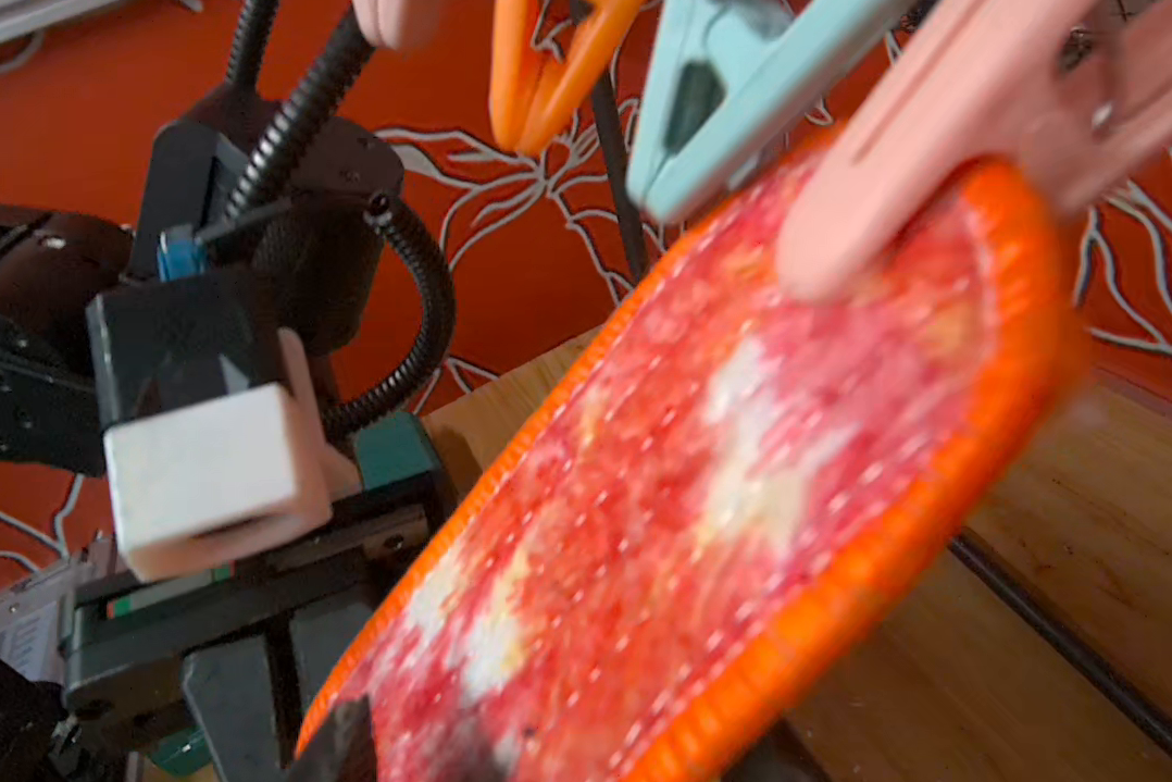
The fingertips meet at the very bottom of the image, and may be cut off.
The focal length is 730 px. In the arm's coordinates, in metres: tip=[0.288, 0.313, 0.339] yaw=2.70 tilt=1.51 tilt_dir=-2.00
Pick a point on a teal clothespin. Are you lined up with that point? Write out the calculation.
Teal clothespin: at (739, 64)
Going straight down, the gripper lands at: (552, 734)
Error right in the picture: about 0.039 m
Error up in the picture: about 0.036 m
Picture right, in the arm's axes = (cos(yaw), sin(yaw)) = (cos(2.70), sin(2.70)) = (-0.904, 0.427)
Picture up, in the arm's axes = (-sin(yaw), cos(yaw)) = (-0.427, -0.904)
Move = error right * picture right + error up * picture up = 0.039 * (-0.904, 0.427) + 0.036 * (-0.427, -0.904) = (-0.051, -0.016) m
Target = tip + move = (0.288, 0.313) + (-0.051, -0.016) = (0.237, 0.297) m
Length of the move = sqrt((-0.051)^2 + (-0.016)^2) = 0.053 m
Lined up (within 0.02 m)? 0.053 >= 0.02, so no
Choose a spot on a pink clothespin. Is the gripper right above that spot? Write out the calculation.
Pink clothespin: at (979, 91)
Going straight down, the gripper lands at: (552, 734)
Error right in the picture: about 0.055 m
Error up in the picture: about 0.010 m
Picture right, in the arm's axes = (cos(yaw), sin(yaw)) = (cos(2.70), sin(2.70)) = (-0.904, 0.427)
Picture up, in the arm's axes = (-sin(yaw), cos(yaw)) = (-0.427, -0.904)
Move = error right * picture right + error up * picture up = 0.055 * (-0.904, 0.427) + 0.010 * (-0.427, -0.904) = (-0.054, 0.014) m
Target = tip + move = (0.288, 0.313) + (-0.054, 0.014) = (0.234, 0.327) m
Length of the move = sqrt((-0.054)^2 + 0.014^2) = 0.056 m
Lined up (within 0.02 m)? 0.056 >= 0.02, so no
